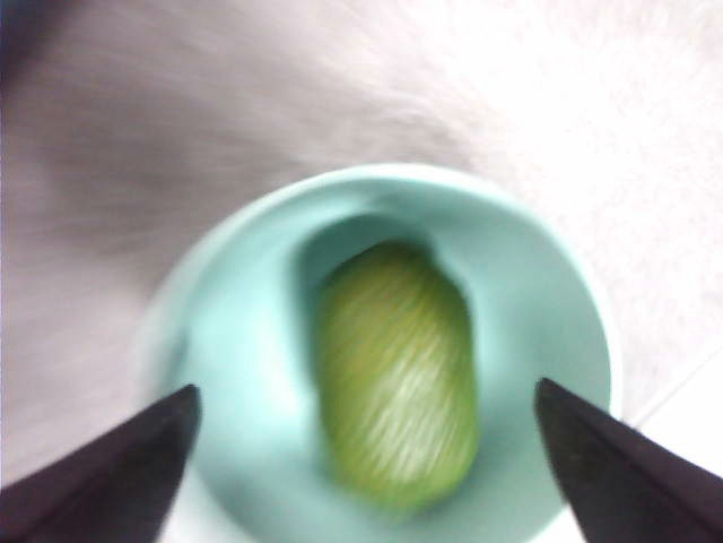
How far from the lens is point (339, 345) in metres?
0.138

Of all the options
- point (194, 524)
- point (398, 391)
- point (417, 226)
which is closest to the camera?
point (398, 391)

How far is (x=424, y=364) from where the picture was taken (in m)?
0.137

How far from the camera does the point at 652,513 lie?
80 mm

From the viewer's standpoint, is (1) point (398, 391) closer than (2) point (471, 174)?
Yes

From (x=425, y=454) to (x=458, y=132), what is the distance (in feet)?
0.338

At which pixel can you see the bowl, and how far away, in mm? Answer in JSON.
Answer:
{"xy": [261, 329], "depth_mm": 170}

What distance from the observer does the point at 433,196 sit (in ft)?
0.449

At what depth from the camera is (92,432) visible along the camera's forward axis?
0.591 ft

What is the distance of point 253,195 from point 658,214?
142 millimetres

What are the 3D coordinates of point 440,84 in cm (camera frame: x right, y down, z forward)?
(2.3, -6.2, 17.0)

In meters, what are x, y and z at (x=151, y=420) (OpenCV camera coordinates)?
(-0.043, 0.029, 0.102)

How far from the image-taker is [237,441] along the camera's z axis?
0.524ft

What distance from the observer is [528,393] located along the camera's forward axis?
15.6cm

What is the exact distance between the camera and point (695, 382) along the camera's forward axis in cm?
19.7

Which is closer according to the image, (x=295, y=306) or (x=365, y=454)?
(x=365, y=454)

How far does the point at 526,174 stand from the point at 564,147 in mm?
16
